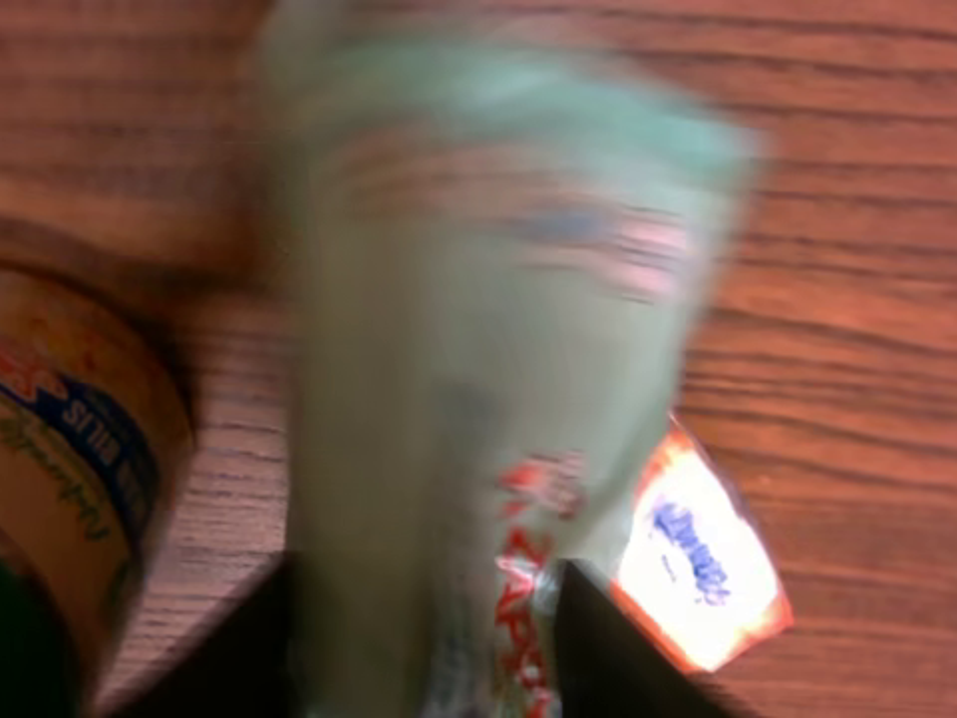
How far in the gripper's pointing direction does the light teal packet at [507, 182] lie beyond the fingertips? -> Measured along the approach axis, the fingertips are short of the light teal packet at [507, 182] by 0.048 metres.
pointing line of jaws within 0.034 metres of the light teal packet at [507, 182] -> nope
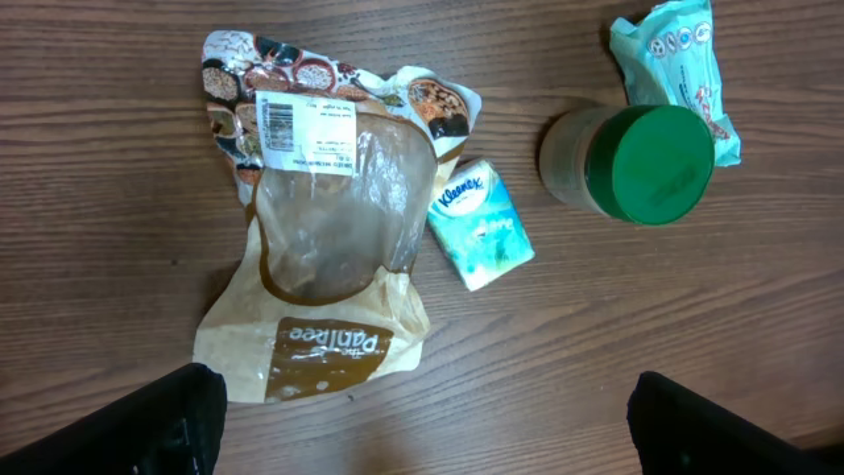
How far in the gripper's pointing direction does the teal tissue pack at [472, 217] lie beyond the fingertips? -> Measured along the approach axis, the fingertips are short of the teal tissue pack at [472, 217] by 0.182 metres.
pointing line of jaws within 0.02 metres of the teal tissue pack at [472, 217] -> nope
